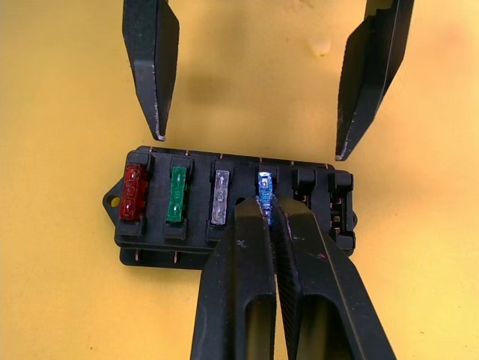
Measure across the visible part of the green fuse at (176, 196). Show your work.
Real span ≈ 2.2 cm
Edges: (174, 223), (180, 166)
Apparent span = sqrt((180 - 174)^2 + (223 - 166)^2) = 57 px
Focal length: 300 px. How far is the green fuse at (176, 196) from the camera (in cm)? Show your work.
Depth = focal length * real span / apparent span = 300 * 2.2 / 57 = 11.6 cm
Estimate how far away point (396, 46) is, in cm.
10.6
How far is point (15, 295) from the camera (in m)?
0.119
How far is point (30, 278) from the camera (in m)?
0.121
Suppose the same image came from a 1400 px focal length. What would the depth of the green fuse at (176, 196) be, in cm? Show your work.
Depth = focal length * real span / apparent span = 1400 * 2.2 / 57 = 54.0 cm
